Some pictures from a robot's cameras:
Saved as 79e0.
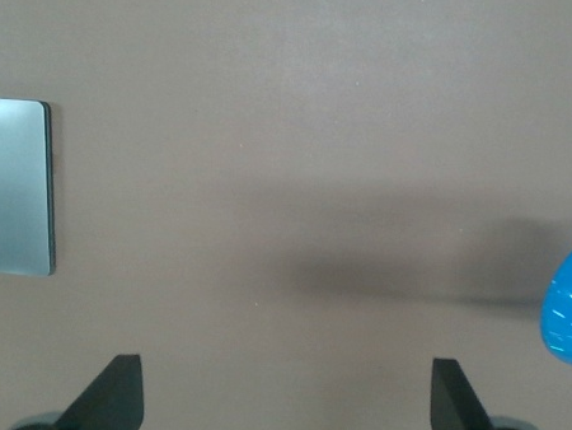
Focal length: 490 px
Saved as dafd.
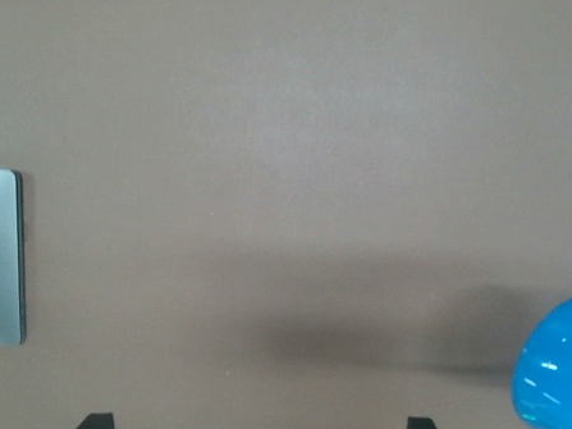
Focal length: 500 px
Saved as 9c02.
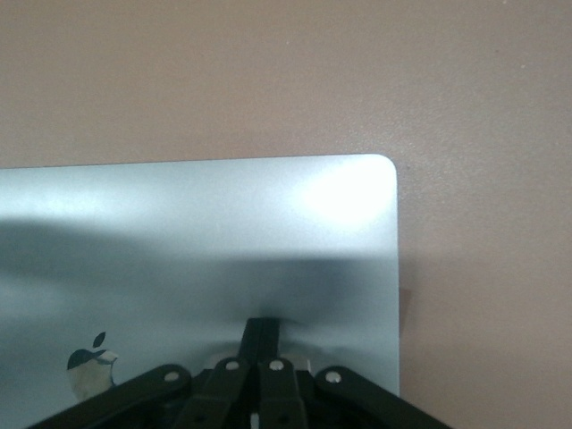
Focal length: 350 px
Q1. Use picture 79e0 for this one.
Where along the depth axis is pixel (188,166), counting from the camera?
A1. The distance between the camera and pixel (188,166) comes out to 57.9 cm.

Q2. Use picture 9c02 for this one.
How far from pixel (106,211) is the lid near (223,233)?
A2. A string stretched from the lid near (223,233) to pixel (106,211) would measure 6.4 cm.

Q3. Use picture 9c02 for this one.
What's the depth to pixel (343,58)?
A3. The distance from the camera to pixel (343,58) is 17.1 cm.

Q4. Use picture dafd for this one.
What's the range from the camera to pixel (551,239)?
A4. Along the camera's viewing axis, pixel (551,239) is 53.6 cm out.

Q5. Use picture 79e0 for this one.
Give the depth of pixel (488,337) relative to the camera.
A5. Along the camera's viewing axis, pixel (488,337) is 57.1 cm out.

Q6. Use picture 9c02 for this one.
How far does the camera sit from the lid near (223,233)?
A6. The lid near (223,233) appears at a camera distance of 16.7 cm.

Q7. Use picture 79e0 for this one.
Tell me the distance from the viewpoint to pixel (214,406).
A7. In camera coordinates, pixel (214,406) has a depth of 64.4 cm.

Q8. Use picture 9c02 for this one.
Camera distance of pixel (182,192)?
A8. Relative to the camera, pixel (182,192) sits at a depth of 17.1 cm.

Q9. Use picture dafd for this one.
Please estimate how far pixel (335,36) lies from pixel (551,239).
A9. The direct distance between pixel (335,36) and pixel (551,239) works out to 32.3 cm.

